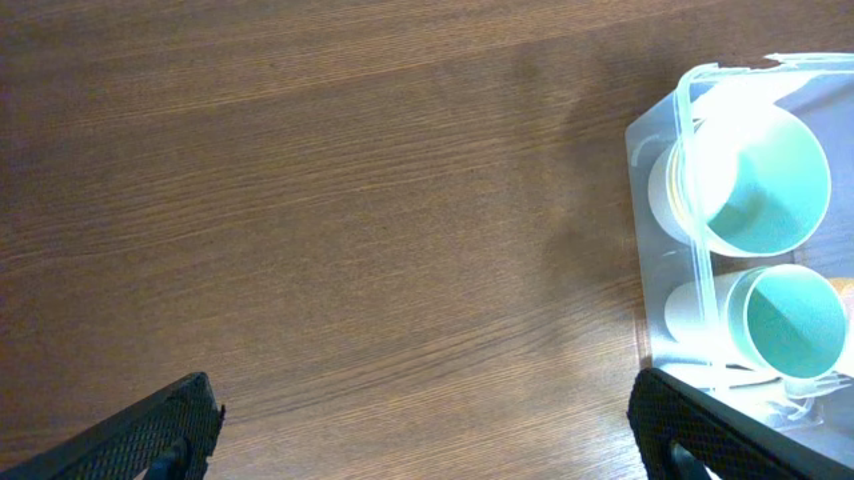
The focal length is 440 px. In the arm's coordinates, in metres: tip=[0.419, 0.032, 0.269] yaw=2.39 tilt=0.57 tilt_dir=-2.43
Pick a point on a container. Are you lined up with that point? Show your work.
Container: pixel (805, 87)
Spot straight below the gripper: (406, 316)
Offset right in the image ≈ 0.313 m
Offset up in the image ≈ 0.184 m
Image right, in the arm's axes = (cos(yaw), sin(yaw)) = (cos(2.39), sin(2.39)) = (-0.731, 0.683)
Image up, in the arm's axes = (-sin(yaw), cos(yaw)) = (-0.683, -0.731)
Move = offset right · image right + offset up · image up = 0.313 · (-0.731, 0.683) + 0.184 · (-0.683, -0.731) = (-0.354, 0.079) m
New position = tip + move = (0.419, 0.032) + (-0.354, 0.079) = (0.065, 0.111) m
Length of the move = √((-0.354)² + 0.079²) = 0.363 m
Lined up (within 0.02 m)? 0.363 ≥ 0.02, so no
